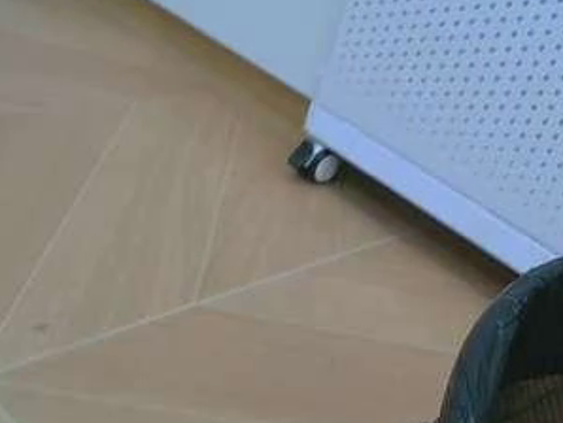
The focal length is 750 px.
Q1. Tell me which of the point at (148, 416) and the point at (380, 206) is more distant from the lens.
A1. The point at (380, 206).

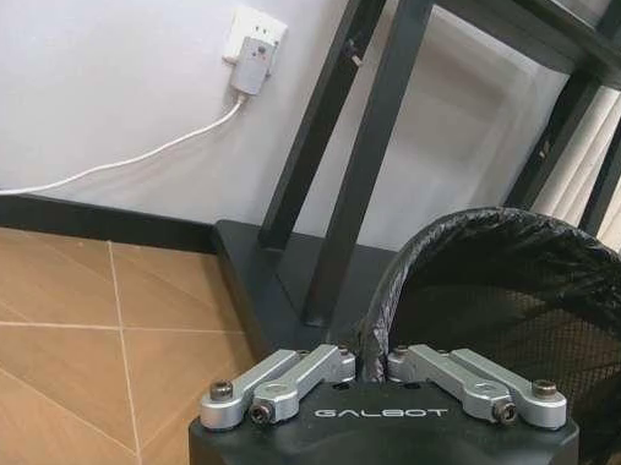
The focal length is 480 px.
Q2. Tell me which of the point at (38, 89) and the point at (320, 219) is more distant from the lens.
A2. The point at (320, 219).

